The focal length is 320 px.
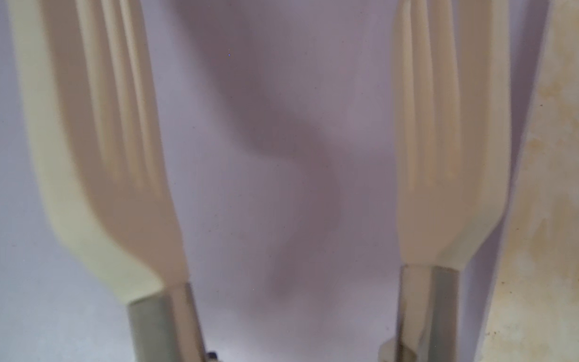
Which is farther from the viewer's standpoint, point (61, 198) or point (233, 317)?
point (233, 317)

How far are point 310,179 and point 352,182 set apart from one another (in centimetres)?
1.9

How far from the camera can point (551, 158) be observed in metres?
0.166

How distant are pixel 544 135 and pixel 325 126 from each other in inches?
5.08

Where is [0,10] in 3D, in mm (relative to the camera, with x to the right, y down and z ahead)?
(-90, -50, 109)

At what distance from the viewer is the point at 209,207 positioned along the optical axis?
0.125m

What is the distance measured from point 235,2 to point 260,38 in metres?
0.015

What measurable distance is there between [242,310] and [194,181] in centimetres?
5.3

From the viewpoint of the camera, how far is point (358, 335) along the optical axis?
0.464 feet

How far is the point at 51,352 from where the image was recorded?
0.381 feet

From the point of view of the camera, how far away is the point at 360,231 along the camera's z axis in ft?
0.453

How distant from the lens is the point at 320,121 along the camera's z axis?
0.431 ft

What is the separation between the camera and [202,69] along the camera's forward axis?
0.399 feet

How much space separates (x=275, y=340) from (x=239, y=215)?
0.174 ft

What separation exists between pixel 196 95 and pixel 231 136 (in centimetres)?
1.9

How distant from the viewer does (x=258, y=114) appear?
0.126 m

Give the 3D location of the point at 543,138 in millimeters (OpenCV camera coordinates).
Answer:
(140, -22, 163)

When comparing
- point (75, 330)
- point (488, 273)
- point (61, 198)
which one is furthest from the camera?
point (488, 273)

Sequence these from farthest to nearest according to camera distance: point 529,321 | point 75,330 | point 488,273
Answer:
1. point 529,321
2. point 488,273
3. point 75,330

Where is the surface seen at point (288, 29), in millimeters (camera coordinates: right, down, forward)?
(0, -56, 127)

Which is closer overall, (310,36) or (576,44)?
(310,36)

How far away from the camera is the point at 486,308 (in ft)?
0.472

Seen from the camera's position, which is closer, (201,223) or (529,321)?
(201,223)
